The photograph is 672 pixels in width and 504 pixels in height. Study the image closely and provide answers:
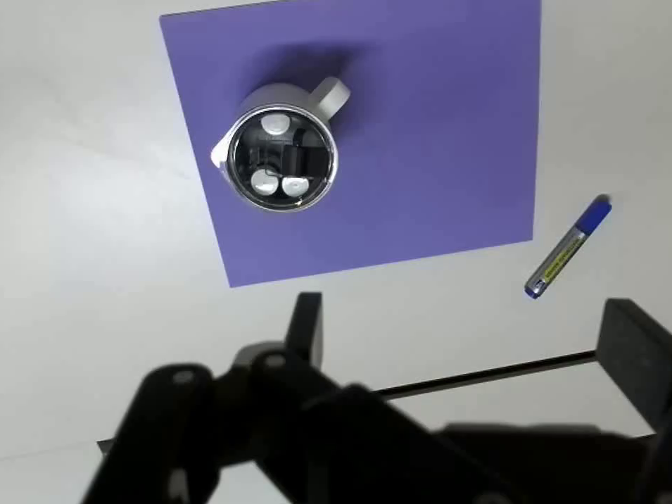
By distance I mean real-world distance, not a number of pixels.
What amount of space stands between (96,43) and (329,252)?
0.903 ft

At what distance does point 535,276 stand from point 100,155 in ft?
1.513

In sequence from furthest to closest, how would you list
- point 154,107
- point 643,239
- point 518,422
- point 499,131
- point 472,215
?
point 518,422 → point 643,239 → point 472,215 → point 499,131 → point 154,107

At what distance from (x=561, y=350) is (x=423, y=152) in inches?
12.74

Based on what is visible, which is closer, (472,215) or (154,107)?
(154,107)

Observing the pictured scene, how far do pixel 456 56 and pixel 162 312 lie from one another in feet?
1.275

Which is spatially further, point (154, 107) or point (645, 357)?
point (154, 107)

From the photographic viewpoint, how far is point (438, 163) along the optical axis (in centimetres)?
50.7

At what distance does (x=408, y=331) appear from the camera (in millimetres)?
596

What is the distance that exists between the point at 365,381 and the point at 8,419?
402 millimetres

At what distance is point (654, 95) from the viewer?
1.630 feet

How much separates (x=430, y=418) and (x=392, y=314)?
0.173 m

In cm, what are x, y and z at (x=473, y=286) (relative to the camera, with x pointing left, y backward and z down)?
(-15.6, -57.6, 3.9)

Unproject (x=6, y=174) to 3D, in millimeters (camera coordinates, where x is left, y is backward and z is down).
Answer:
(291, -479, -69)

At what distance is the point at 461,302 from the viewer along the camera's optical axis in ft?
1.919

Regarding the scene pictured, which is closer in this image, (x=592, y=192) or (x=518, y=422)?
(x=592, y=192)

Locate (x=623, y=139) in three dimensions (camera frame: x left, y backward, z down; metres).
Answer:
(-0.296, -0.514, -0.116)

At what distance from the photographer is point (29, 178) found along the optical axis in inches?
18.99

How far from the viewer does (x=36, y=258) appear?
1.697 feet

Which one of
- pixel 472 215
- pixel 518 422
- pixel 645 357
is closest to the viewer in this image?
pixel 645 357

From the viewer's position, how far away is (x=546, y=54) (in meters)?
0.471

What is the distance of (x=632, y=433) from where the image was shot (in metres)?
0.710

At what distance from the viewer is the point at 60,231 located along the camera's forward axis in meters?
0.507
